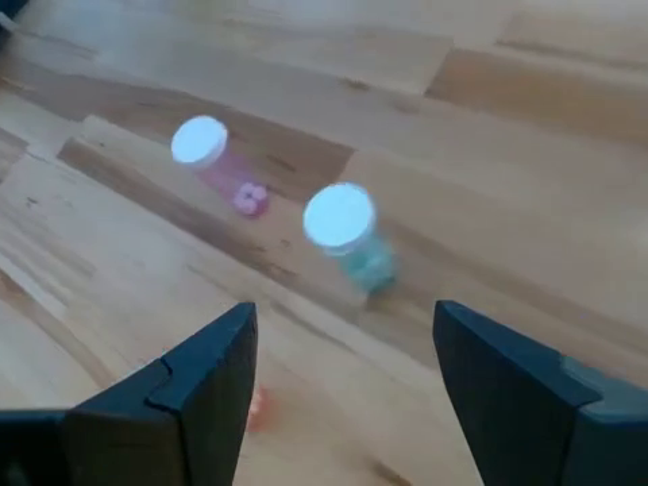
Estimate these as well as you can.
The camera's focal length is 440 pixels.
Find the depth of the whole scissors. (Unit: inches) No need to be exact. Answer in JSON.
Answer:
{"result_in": null}
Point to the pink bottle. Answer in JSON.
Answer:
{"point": [215, 155]}
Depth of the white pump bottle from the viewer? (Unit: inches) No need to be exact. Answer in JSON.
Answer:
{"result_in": null}
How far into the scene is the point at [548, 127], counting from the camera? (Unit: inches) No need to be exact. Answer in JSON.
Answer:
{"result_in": 9}
